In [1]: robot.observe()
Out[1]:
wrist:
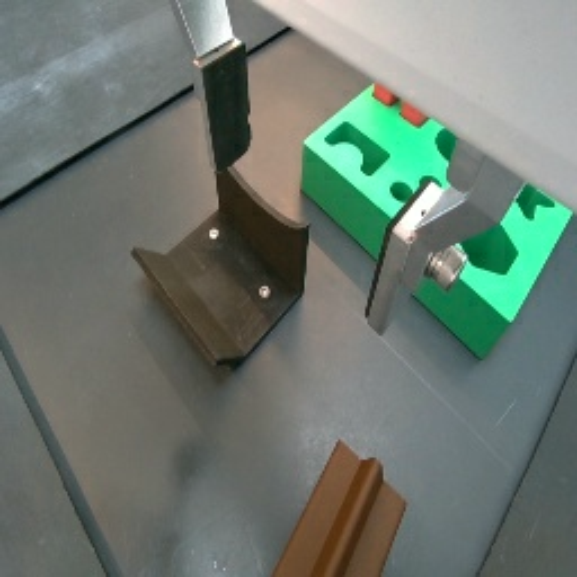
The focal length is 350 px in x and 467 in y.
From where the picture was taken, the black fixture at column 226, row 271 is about 0.344 m away.
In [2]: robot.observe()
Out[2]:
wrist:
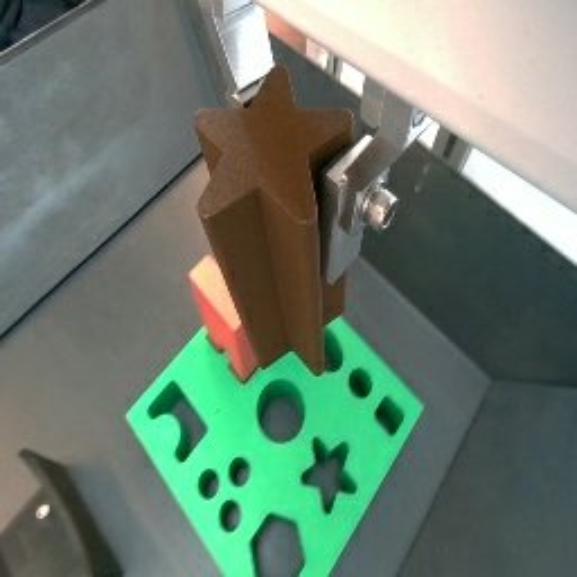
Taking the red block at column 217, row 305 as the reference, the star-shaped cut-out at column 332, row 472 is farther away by 0.086 m.
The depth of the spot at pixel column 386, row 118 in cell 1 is 0.388 m.
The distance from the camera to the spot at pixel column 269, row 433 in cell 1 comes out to 0.282 m.
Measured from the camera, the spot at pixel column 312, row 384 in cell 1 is 0.302 m away.
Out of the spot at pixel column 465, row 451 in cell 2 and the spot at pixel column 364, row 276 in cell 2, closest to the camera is the spot at pixel column 465, row 451 in cell 2.
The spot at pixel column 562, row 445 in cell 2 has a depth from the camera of 0.339 m.
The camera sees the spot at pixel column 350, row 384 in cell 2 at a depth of 0.426 m.
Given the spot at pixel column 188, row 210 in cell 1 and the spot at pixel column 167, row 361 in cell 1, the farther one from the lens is the spot at pixel column 188, row 210 in cell 1.
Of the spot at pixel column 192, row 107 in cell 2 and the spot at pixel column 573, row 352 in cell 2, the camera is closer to the spot at pixel column 573, row 352 in cell 2.
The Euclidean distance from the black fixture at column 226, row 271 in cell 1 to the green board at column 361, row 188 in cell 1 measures 0.144 m.
